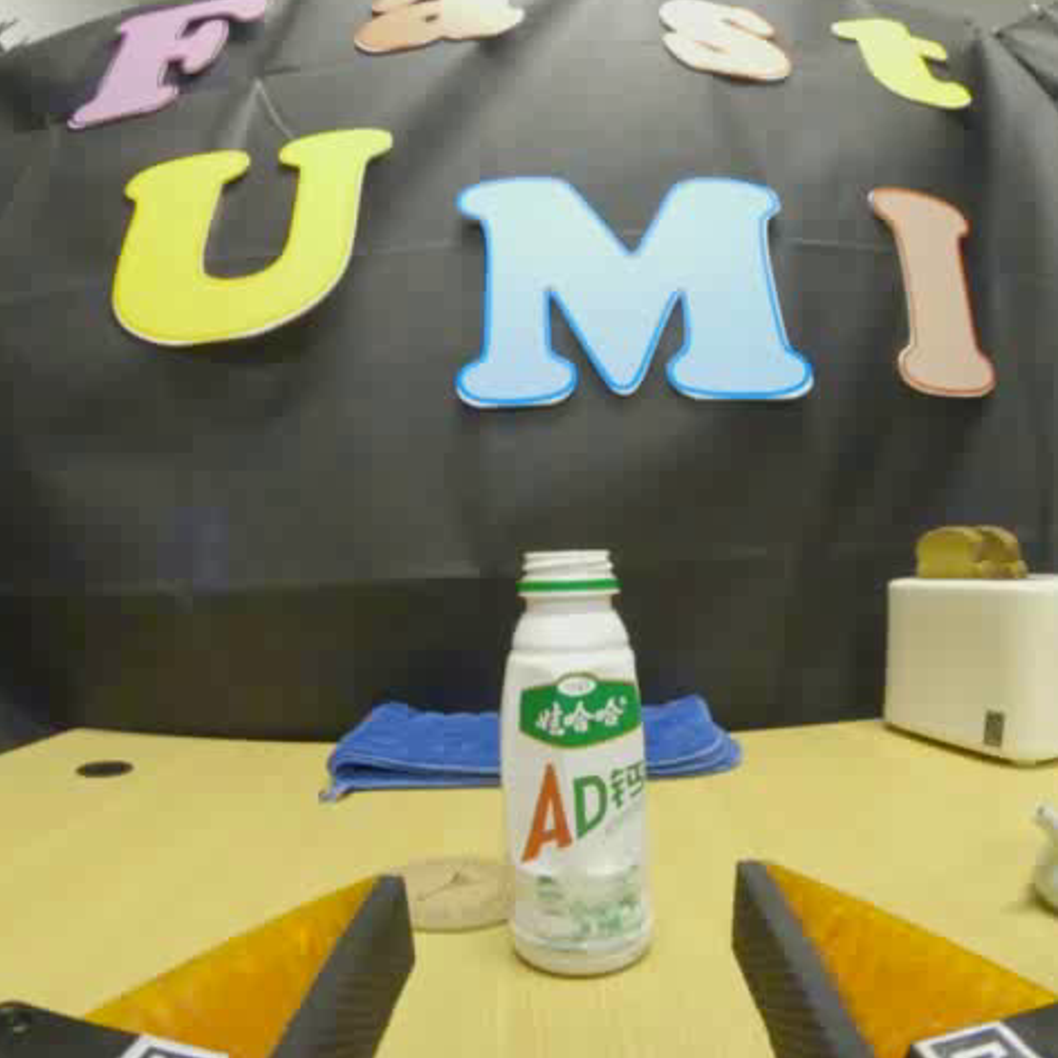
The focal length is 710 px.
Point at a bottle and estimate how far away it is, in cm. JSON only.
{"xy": [577, 781], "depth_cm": 25.7}
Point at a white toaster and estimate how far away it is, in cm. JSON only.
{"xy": [994, 687], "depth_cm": 47.0}
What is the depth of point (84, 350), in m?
0.63
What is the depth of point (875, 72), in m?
0.68
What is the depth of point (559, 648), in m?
0.26
